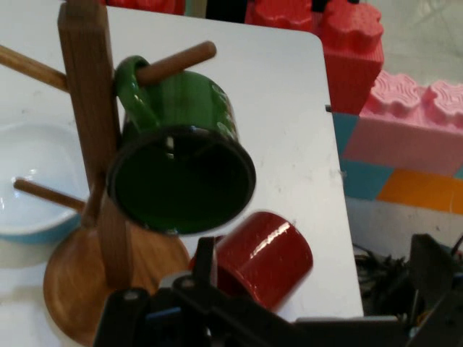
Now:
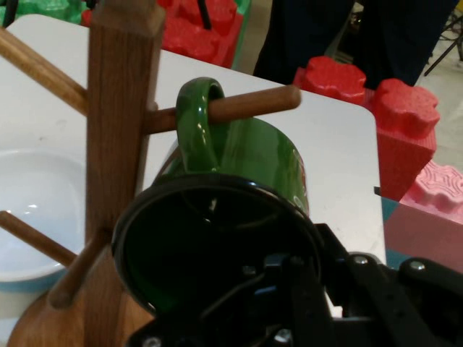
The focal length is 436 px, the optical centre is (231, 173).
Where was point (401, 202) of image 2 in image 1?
[360, 115]
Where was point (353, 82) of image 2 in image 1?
[300, 9]
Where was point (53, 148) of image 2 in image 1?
[36, 118]
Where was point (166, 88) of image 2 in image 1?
[125, 45]
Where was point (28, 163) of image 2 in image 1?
[19, 135]
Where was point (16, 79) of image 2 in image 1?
out of view
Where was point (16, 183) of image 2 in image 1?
[13, 154]
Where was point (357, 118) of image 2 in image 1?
[306, 44]
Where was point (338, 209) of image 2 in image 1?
[296, 130]
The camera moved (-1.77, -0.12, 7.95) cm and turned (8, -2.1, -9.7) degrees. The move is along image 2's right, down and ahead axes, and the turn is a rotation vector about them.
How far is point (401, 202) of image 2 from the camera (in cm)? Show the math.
Match in image 1: (360, 115)
Lens distortion: small
Corrected for the turn = (360, 115) rotated by (-8, 2.1, 9.7) degrees = (380, 200)
Disparity in x = 380 − 401 = -21 px
Pixels from centre = 380 − 231 = 149 px
Depth = (focal length × move right − pixels from centre × move ahead) / disparity = (436 × (-1.77) − 149 × 7.95) / (-21) = (-771.72 − 1184.55) / (-21) = -1956.27 / (-21) = 93.2 cm
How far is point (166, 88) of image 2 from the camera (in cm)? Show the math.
Match in image 1: (125, 45)
Lens distortion: small
Corrected for the turn = (125, 45) rotated by (-8, 2.1, 9.7) degrees = (162, 95)
Disparity in y = 95 − 88 = 7 px, too small to triangulate
Depth ≈ 67.0 cm
